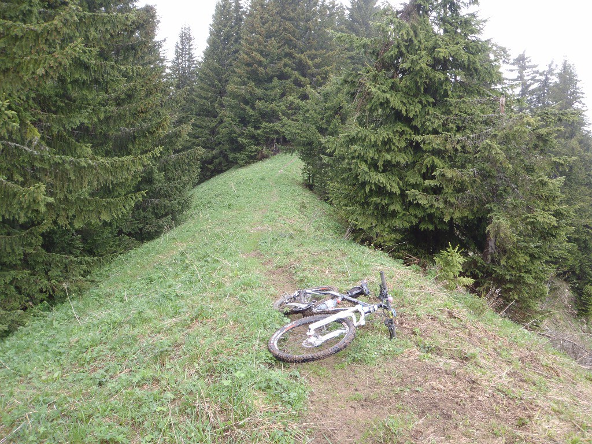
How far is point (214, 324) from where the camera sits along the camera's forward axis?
5520mm

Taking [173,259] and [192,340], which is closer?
[192,340]

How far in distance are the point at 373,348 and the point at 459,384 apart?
1147 mm

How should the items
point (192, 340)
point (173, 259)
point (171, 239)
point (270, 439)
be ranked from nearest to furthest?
point (270, 439), point (192, 340), point (173, 259), point (171, 239)

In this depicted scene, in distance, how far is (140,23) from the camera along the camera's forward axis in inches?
431

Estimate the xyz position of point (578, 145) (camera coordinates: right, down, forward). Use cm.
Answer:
(1868, -507, 2216)

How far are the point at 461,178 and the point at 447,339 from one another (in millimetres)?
5593

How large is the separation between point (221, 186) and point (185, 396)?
2100cm

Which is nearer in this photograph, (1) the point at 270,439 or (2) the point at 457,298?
(1) the point at 270,439

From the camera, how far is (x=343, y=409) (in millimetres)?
3830

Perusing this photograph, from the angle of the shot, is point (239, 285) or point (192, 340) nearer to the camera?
point (192, 340)

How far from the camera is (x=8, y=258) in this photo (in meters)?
7.46

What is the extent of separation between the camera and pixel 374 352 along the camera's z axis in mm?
4711

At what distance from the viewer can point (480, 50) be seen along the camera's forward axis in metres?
9.97

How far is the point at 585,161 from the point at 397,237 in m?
20.5

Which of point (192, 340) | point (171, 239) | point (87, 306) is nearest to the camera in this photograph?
point (192, 340)

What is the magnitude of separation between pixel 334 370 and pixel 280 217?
10.3 meters

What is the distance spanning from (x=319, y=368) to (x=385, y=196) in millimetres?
7070

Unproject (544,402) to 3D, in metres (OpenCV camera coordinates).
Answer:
(2.89, 2.10, 3.89)

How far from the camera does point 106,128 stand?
9.55 meters

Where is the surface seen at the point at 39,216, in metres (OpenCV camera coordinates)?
(-5.73, -0.12, 7.47)

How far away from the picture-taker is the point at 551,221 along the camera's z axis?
8.29 meters

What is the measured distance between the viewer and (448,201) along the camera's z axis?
952cm
